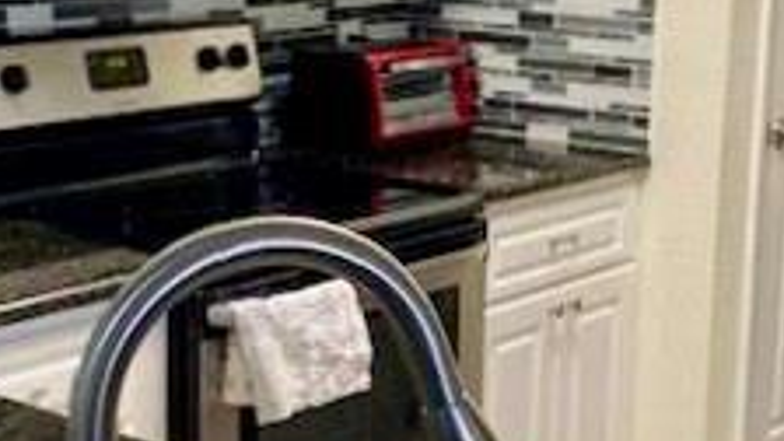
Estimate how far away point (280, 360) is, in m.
2.605
